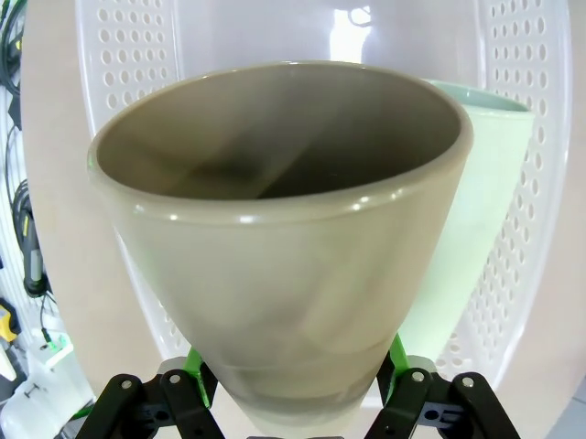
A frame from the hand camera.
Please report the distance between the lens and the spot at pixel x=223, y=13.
18.4 centimetres, roughly.

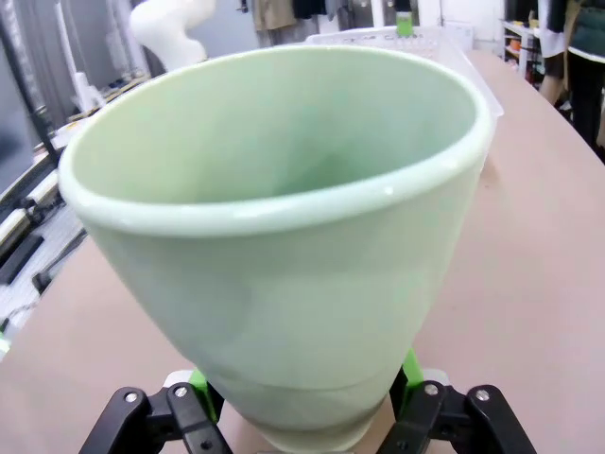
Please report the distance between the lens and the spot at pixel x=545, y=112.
39.9 centimetres, roughly.

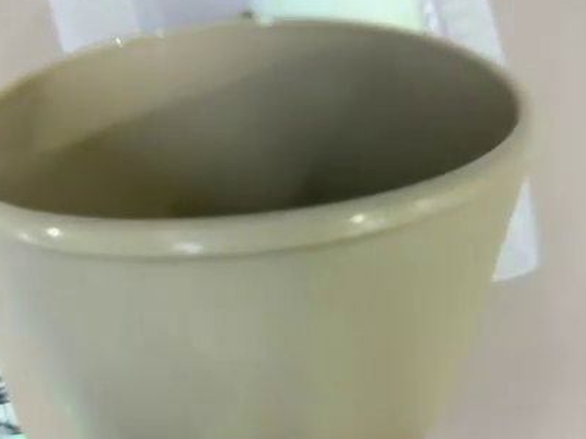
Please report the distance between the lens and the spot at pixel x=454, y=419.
35.1 centimetres, roughly.

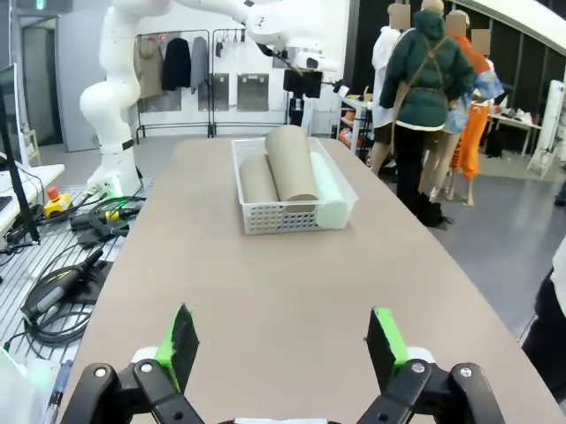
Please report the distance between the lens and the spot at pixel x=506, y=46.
369.8 centimetres, roughly.

